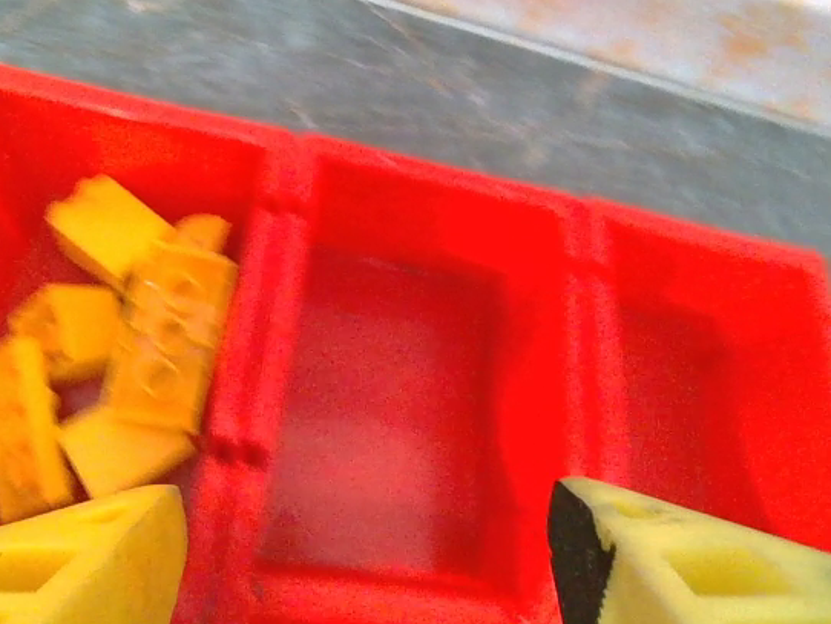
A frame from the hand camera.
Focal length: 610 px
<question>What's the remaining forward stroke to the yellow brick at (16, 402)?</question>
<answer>11.5 centimetres</answer>
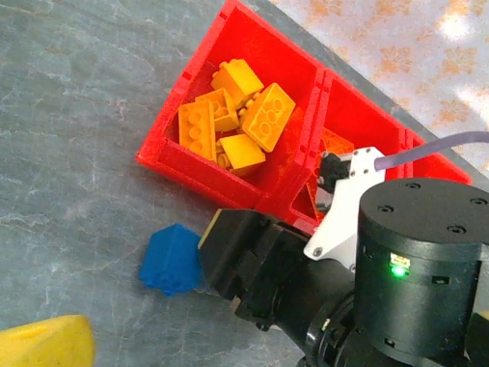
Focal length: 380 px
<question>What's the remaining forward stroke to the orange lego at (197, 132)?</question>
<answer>26.7 centimetres</answer>
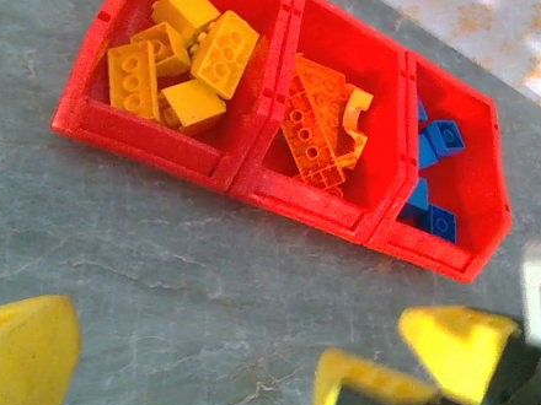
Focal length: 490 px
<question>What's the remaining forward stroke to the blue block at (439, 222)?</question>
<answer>30.5 centimetres</answer>
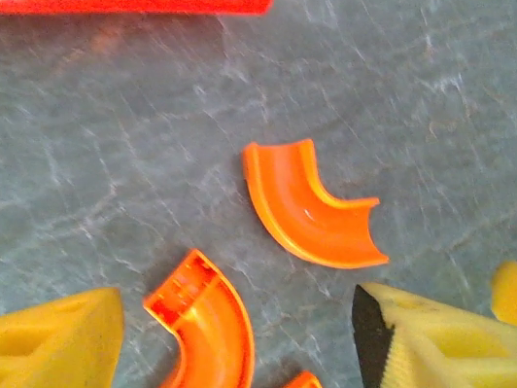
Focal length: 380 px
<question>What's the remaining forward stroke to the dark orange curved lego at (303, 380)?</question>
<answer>4.4 centimetres</answer>
